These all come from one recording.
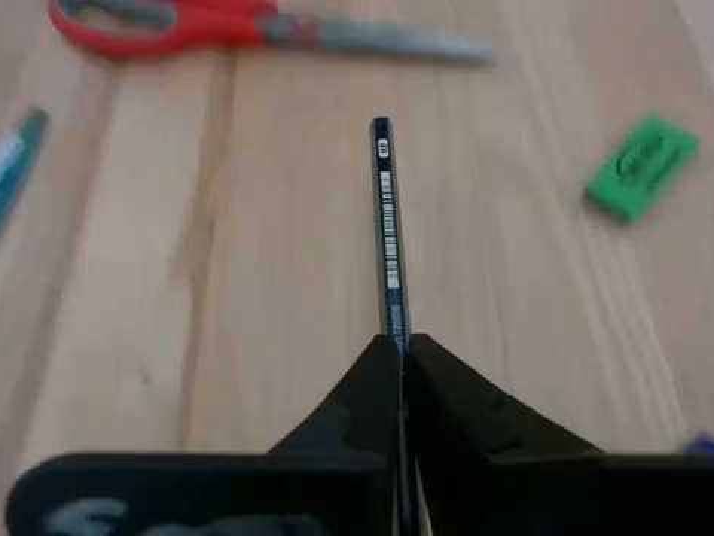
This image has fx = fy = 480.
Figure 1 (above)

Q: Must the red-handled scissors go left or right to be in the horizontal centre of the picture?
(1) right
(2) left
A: (1) right
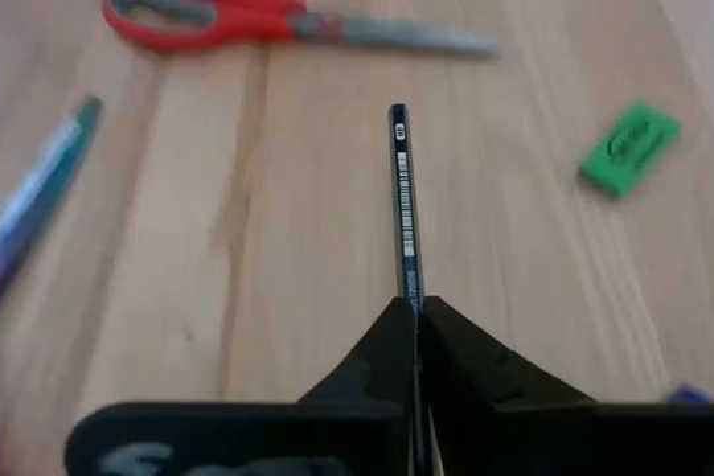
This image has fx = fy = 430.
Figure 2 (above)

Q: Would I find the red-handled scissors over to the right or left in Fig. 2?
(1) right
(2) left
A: (2) left
